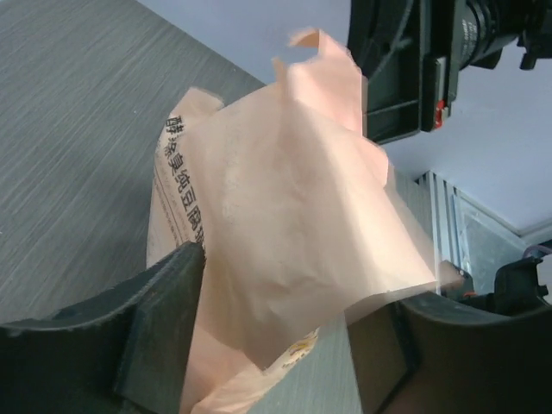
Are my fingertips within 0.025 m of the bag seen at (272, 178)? no
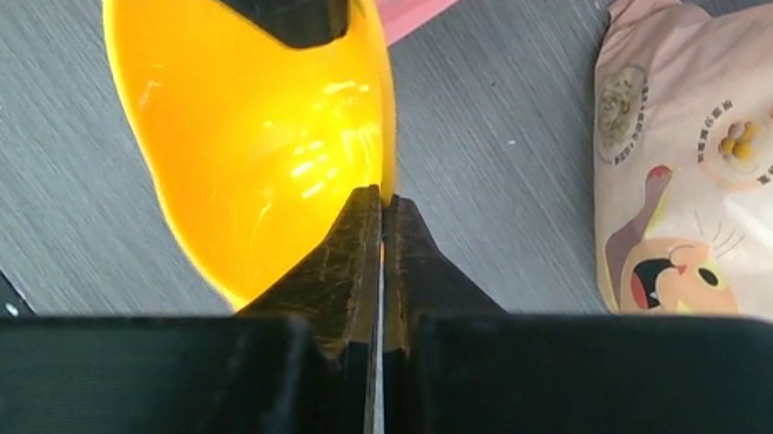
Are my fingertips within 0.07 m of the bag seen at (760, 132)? no
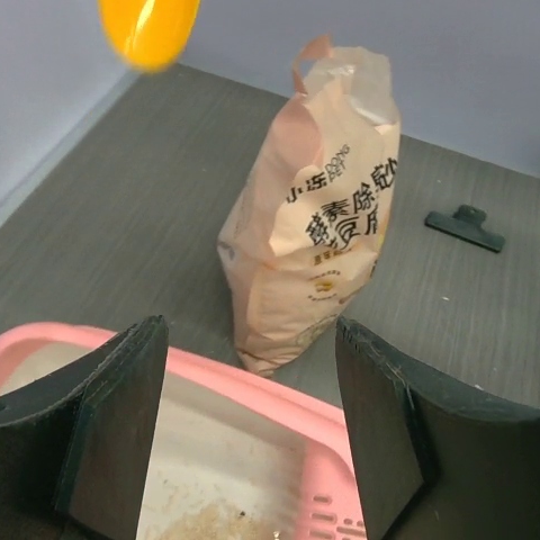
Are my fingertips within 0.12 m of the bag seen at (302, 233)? no
